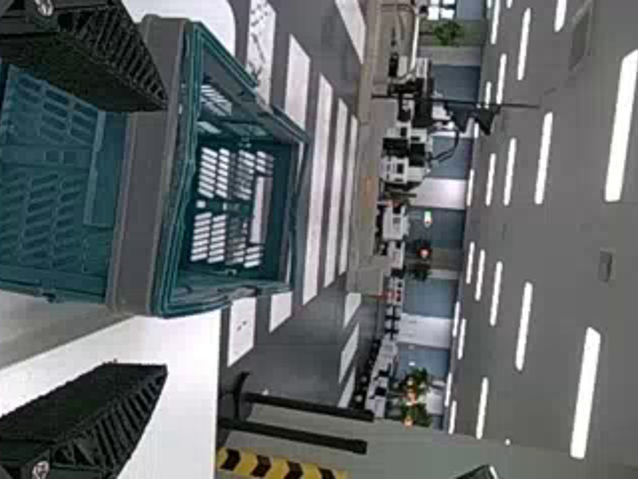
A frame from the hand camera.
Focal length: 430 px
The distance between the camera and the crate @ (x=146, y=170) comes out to 0.9 ft.
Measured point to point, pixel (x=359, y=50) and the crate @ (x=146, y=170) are 20.6 ft apart.
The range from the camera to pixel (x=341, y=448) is 7.7 ft.
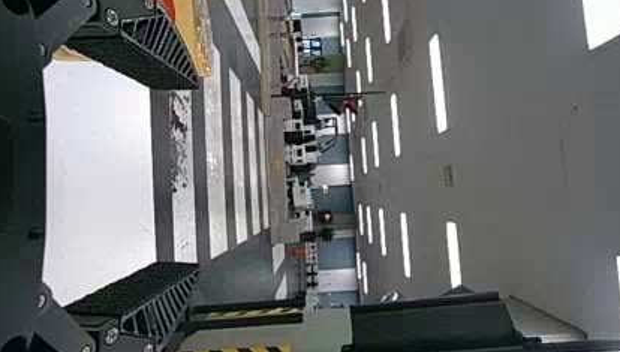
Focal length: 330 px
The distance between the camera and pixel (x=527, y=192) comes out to 8.3 ft.
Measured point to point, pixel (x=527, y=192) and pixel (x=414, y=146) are 10.1 ft apart.
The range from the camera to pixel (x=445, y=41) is 12.9 ft.
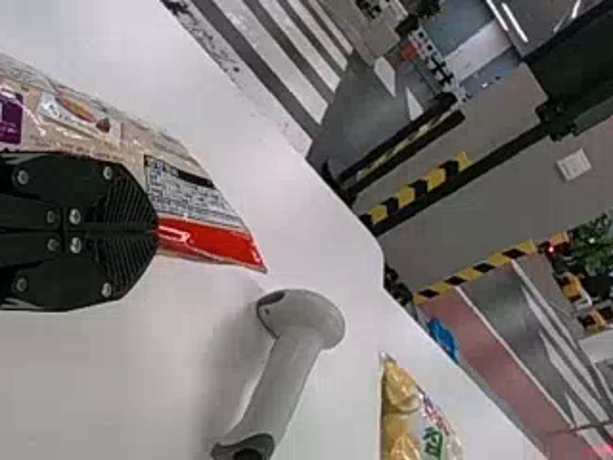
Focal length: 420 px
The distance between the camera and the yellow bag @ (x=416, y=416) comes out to 1.6 ft.
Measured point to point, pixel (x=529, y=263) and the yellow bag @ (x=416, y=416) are 29.4 ft apart.
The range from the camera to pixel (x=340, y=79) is 14.4 ft.
